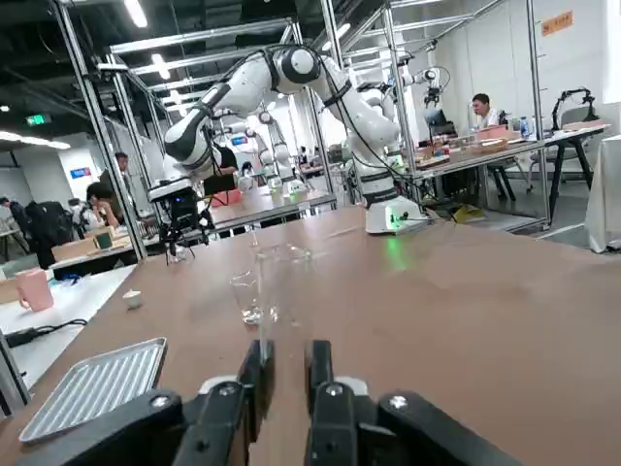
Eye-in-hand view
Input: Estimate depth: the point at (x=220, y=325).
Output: The depth is 33.8 inches.
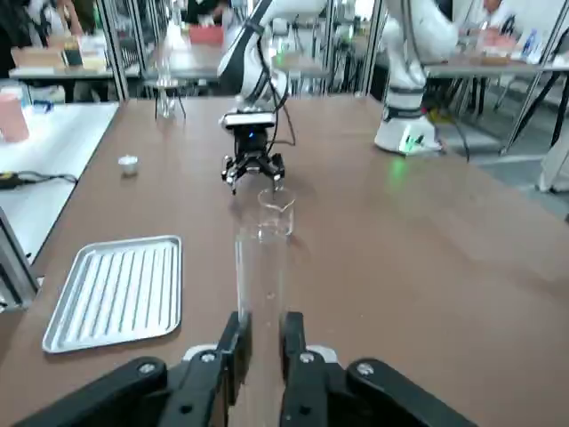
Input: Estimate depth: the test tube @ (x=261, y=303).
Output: The depth is 5.3 inches.
